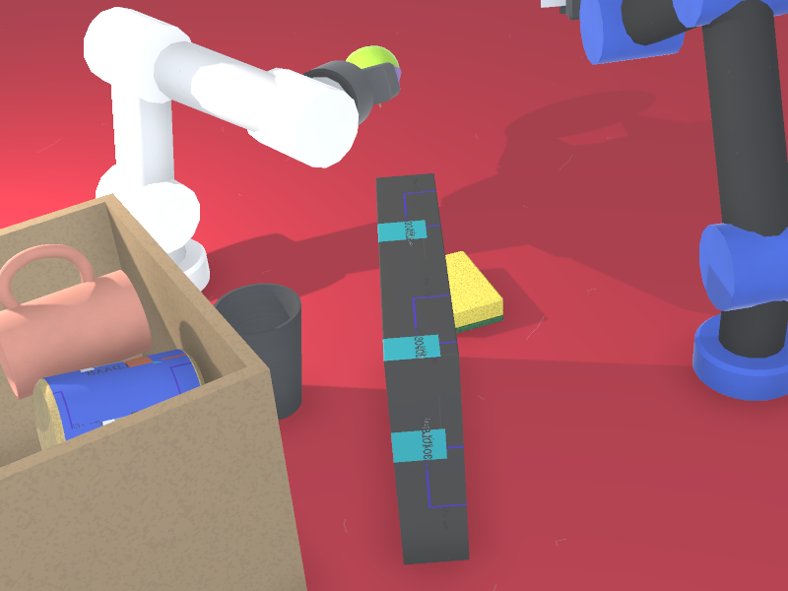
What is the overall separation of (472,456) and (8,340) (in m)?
0.396

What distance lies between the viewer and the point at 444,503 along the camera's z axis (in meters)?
0.833

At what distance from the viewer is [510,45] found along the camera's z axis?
172.5cm

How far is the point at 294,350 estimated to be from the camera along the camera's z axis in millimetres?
989

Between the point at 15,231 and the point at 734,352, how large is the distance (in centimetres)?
62.3

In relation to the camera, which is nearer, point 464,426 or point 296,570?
point 296,570

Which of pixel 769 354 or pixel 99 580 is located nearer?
pixel 99 580

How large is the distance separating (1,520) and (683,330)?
0.674 m

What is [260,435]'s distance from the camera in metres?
0.746

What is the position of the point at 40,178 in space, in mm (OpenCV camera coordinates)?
(-461, -152, 1466)

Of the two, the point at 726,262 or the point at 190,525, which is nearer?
the point at 190,525

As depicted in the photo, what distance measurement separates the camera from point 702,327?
3.396ft

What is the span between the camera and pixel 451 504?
2.735 ft

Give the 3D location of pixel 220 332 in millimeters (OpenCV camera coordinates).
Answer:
(-118, 25, 762)

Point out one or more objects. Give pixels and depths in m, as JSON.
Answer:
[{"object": "box", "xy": [422, 371], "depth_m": 0.763}]

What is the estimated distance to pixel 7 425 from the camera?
38.51 inches

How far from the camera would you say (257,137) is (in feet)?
3.554

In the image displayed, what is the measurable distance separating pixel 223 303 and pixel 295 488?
0.179 m
